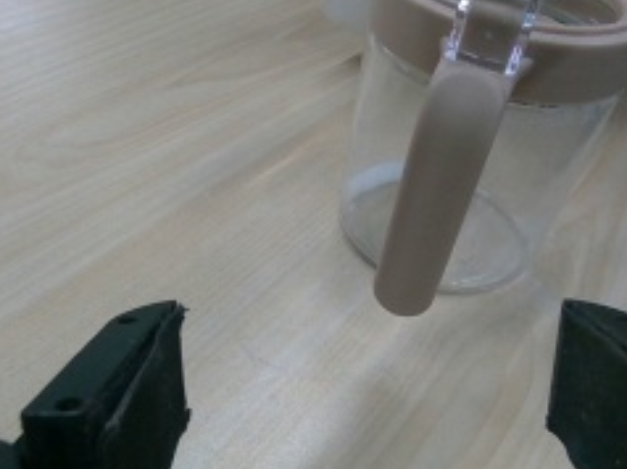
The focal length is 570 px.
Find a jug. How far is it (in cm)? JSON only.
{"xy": [504, 56], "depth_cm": 12.9}
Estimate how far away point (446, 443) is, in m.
0.17
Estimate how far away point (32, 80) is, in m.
0.27
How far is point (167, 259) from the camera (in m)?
0.20
